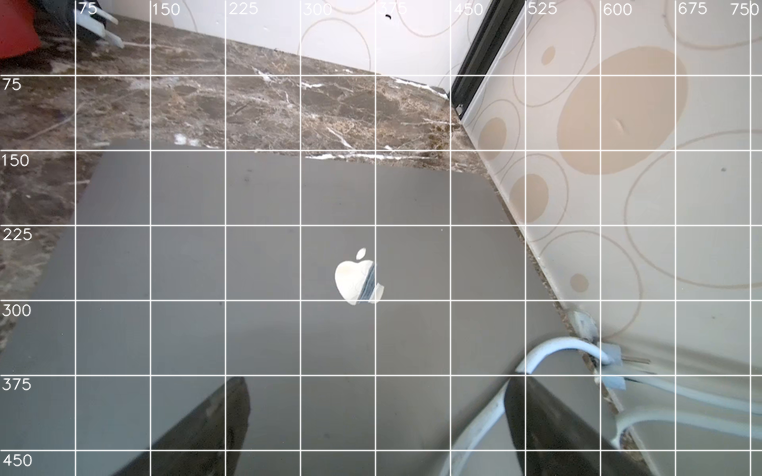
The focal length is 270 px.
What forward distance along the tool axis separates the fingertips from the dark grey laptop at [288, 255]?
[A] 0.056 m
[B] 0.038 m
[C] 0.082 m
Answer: [C] 0.082 m
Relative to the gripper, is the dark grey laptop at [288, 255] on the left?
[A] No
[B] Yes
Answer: [B] Yes
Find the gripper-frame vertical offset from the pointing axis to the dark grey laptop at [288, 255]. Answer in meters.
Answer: 0.003 m up.
